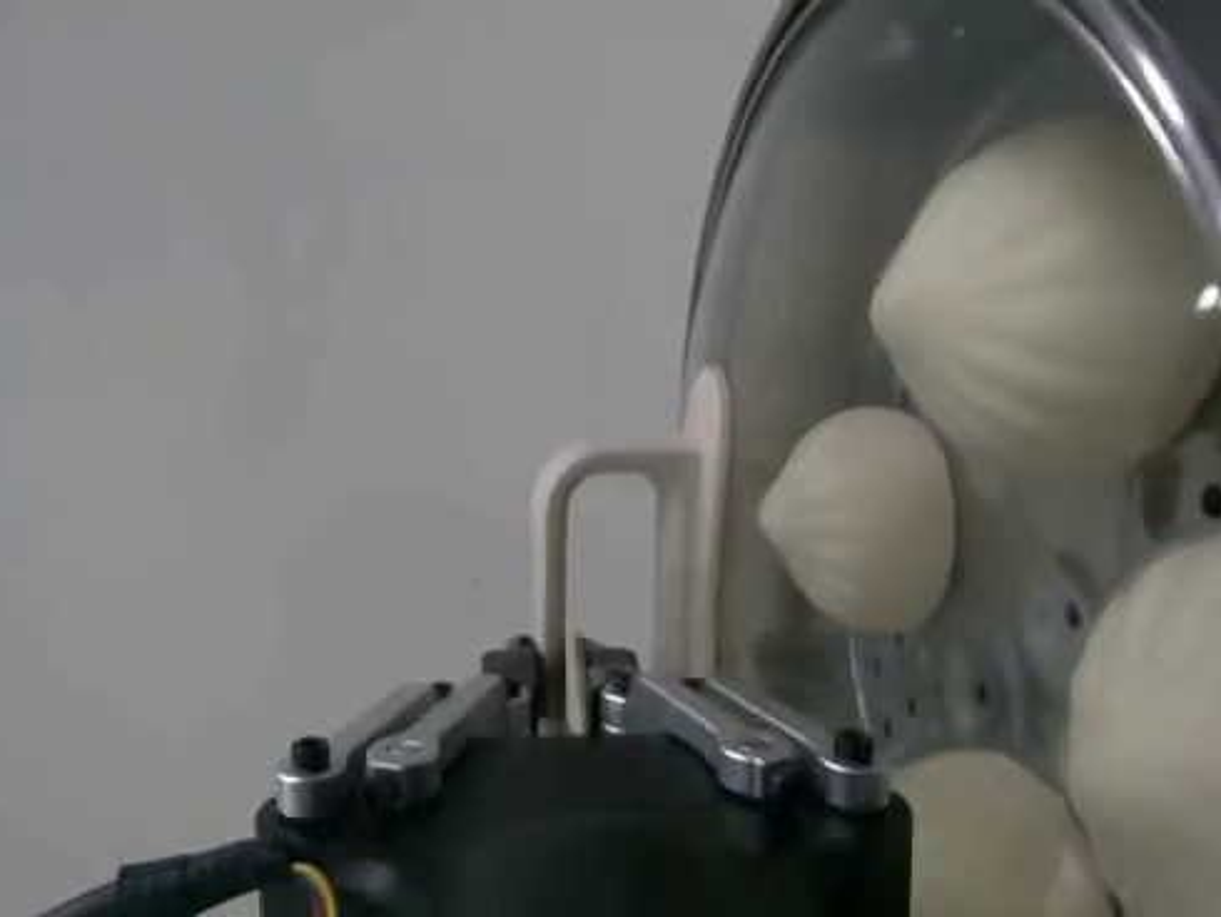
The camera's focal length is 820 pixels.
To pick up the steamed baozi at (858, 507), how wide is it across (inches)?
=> The steamed baozi at (858, 507): about 2.3 in.
